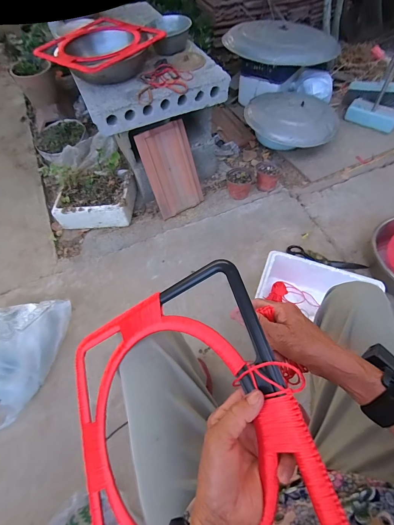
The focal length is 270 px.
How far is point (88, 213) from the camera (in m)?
1.12
